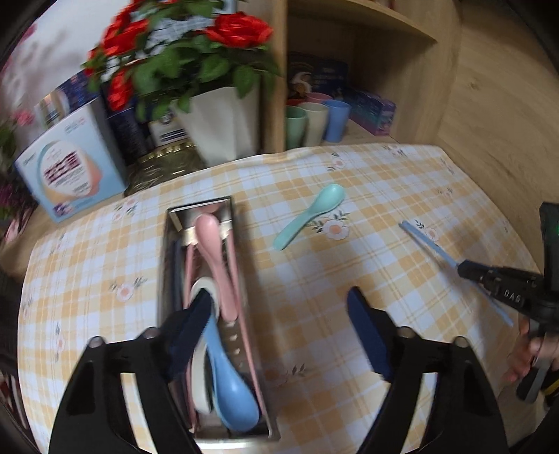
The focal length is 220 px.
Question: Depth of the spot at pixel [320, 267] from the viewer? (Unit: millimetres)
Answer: 260 millimetres.

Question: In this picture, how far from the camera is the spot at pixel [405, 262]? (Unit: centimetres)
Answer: 26 centimetres.

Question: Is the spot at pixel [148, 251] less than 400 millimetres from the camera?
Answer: Yes.

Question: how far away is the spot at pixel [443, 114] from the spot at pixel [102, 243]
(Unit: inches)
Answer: 36 inches.

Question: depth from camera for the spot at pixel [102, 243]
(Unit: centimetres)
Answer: 28 centimetres.

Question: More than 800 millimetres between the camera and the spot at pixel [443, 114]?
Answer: No.

